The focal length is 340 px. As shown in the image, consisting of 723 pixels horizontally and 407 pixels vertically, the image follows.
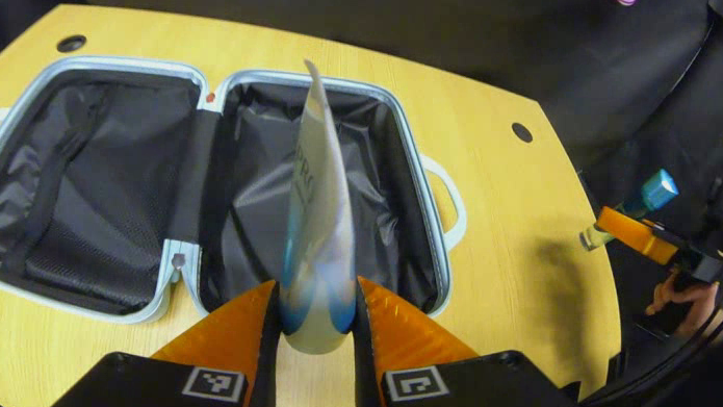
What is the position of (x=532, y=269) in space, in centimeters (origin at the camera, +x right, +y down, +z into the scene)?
(24.2, 11.5, 42.4)

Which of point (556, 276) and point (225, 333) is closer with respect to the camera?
point (225, 333)

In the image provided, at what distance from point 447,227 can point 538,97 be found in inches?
19.73

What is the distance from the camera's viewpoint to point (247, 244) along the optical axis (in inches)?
11.65

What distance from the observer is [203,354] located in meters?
0.084

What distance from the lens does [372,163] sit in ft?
1.325

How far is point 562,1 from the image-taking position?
42.8cm

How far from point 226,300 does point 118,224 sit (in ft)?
0.379

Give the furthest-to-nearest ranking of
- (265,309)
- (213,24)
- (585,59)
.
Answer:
(585,59) > (213,24) > (265,309)

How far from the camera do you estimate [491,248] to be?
0.419 meters

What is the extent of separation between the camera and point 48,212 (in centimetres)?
19.5

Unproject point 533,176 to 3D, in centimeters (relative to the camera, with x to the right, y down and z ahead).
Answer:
(30.9, -4.1, 54.1)

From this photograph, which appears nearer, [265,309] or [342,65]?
[265,309]

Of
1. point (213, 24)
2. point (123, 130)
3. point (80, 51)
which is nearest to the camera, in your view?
point (123, 130)

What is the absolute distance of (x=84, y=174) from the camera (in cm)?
22.9

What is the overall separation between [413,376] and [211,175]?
0.843 feet

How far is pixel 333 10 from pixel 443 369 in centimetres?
56.3

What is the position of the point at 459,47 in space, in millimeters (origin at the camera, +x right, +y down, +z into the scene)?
(193, -320, 541)

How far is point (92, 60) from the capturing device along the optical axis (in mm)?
262

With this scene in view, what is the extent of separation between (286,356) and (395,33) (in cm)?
56.3

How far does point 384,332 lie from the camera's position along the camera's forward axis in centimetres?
10.7

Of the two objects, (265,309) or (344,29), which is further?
(344,29)

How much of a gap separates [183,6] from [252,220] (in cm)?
45.2
